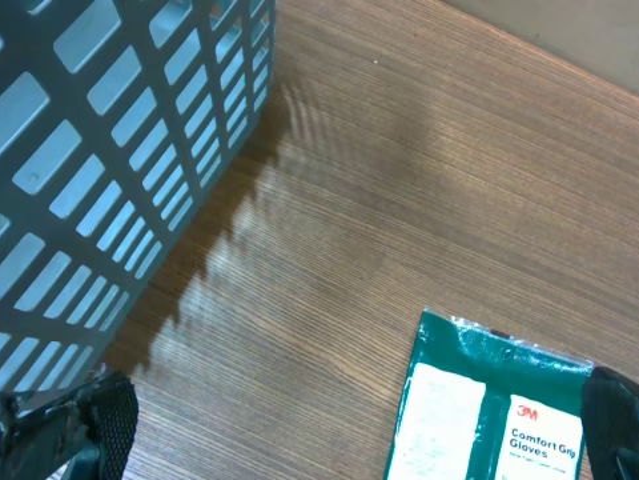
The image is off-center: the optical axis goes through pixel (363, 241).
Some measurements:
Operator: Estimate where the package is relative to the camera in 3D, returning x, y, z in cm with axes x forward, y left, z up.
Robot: (30.1, -8.8, -13.0)
